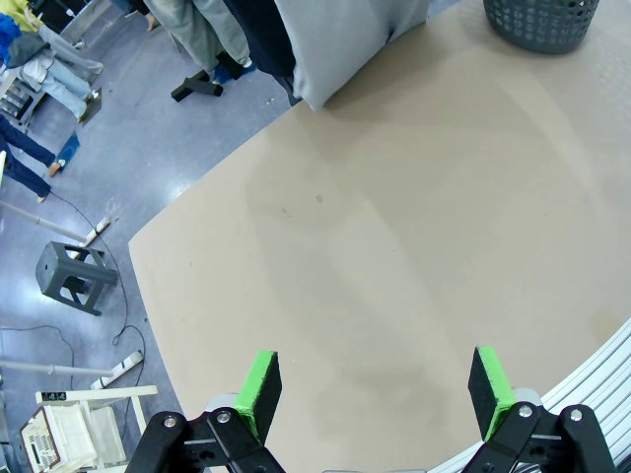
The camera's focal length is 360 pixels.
- Depth order question: does pixel (x=126, y=417) come after pixel (x=391, y=18) going away from the camera?
a) No
b) Yes
- b
- From where this photo was taken, how far away is pixel (x=85, y=195)?
a) 221.7 centimetres
b) 55.6 centimetres
c) 442.6 centimetres
d) 111.0 centimetres
- a
- Where along the depth axis is pixel (x=515, y=423), counting from the camera?
a) 7.5 centimetres
b) 13.9 centimetres
c) 4.1 centimetres
- a
- From the viewpoint of this shot, is pixel (x=480, y=223) under 60 centimetres away?
a) Yes
b) No
- a
- Distance between pixel (x=85, y=195) and pixel (x=126, y=417) please
a) 79.7 centimetres
b) 159.7 centimetres
c) 112.8 centimetres
d) 56.3 centimetres
- b
- Could you check if pixel (x=20, y=334) is closer to the camera than 91 centimetres?
a) Yes
b) No
- b
- How far into the scene is pixel (x=258, y=235), counting from the camera?
a) 28.7 centimetres
b) 103.7 centimetres
c) 15.1 centimetres
d) 54.6 centimetres
- d
